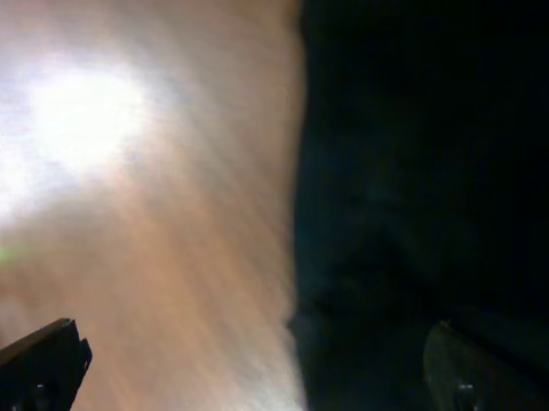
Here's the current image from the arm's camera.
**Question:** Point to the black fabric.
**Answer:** (452, 171)

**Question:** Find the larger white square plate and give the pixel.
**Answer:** I can't spot any larger white square plate.

